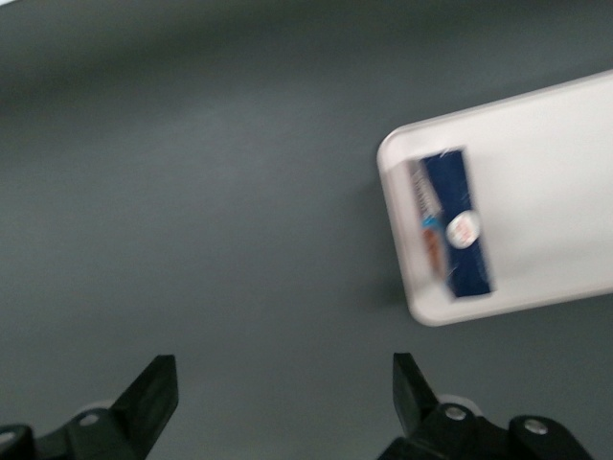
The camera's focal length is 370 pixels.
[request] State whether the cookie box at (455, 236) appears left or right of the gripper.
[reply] The answer is right.
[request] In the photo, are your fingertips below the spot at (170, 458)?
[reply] No.
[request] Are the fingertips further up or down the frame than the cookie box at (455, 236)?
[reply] In the frame, the fingertips appear further down.
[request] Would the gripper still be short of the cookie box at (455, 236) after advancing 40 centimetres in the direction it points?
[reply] No.
